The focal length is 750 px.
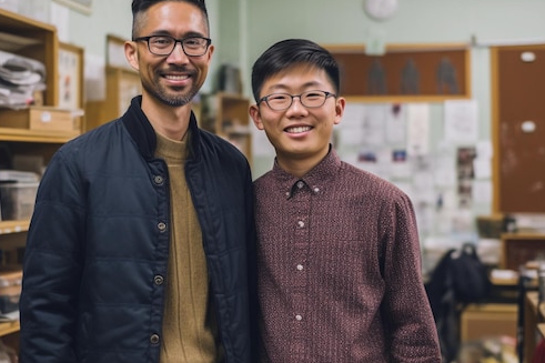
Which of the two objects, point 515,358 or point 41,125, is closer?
point 41,125

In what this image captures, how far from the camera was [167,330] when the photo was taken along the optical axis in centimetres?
162

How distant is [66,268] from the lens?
5.06 ft

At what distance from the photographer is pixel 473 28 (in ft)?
20.1

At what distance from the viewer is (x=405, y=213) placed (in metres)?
1.71

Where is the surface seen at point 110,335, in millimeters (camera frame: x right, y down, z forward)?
(-336, 320, 1554)

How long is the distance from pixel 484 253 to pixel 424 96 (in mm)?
1346

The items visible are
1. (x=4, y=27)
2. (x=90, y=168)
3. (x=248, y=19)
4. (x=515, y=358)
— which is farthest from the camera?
(x=248, y=19)

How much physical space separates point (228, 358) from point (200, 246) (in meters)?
0.25

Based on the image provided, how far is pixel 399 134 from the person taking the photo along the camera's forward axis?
621cm

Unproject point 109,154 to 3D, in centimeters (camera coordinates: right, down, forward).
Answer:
(-36, -6, 164)

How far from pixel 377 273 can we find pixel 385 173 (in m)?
4.59

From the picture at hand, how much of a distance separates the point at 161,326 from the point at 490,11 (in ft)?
17.1

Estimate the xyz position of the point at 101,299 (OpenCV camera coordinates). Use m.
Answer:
(-0.36, 0.25, 1.56)

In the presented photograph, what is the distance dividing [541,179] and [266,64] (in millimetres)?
4733

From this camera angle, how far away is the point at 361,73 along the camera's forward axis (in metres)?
6.22

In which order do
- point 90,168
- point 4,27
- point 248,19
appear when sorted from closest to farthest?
point 90,168 → point 4,27 → point 248,19

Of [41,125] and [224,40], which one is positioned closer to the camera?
[41,125]

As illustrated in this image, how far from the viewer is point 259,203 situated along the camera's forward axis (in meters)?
1.83

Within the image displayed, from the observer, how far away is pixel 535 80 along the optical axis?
6.05 metres

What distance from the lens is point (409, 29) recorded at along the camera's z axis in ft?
20.2

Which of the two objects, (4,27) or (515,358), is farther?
(515,358)

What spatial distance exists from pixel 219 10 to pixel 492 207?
2.70 meters
